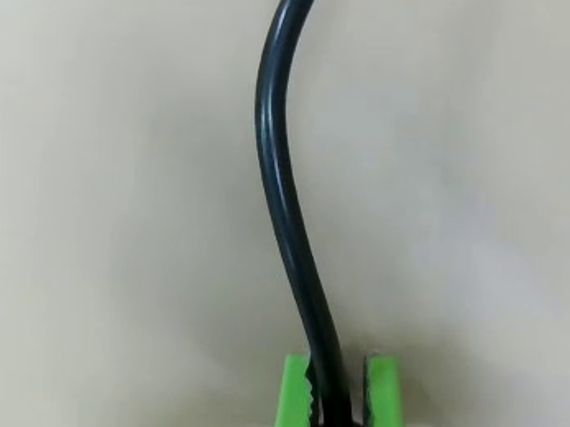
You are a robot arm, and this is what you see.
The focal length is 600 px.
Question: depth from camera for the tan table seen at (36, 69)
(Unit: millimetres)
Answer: 165 millimetres.

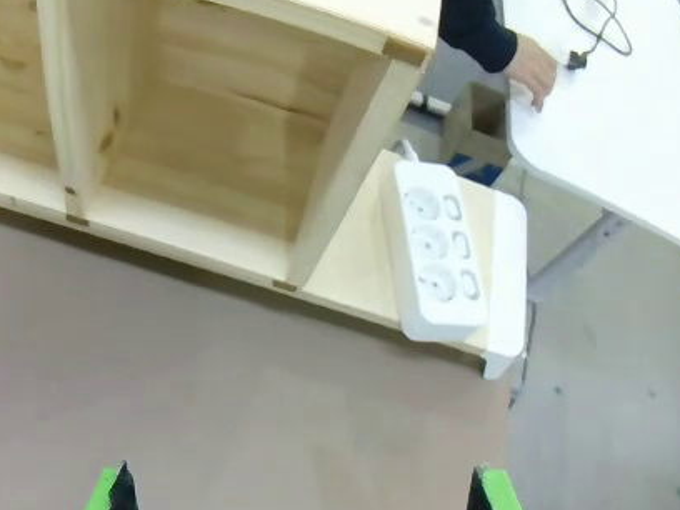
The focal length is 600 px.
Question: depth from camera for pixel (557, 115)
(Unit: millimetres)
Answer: 892 millimetres.

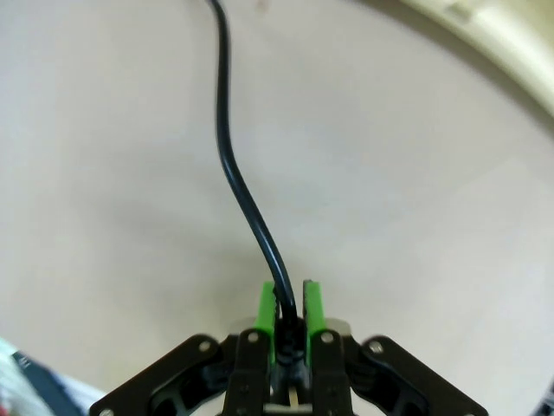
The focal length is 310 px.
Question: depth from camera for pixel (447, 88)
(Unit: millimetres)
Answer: 238 millimetres.

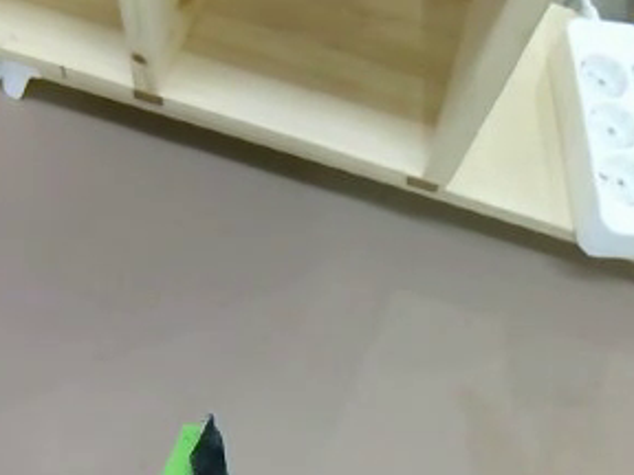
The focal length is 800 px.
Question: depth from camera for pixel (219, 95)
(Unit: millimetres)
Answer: 516 millimetres.

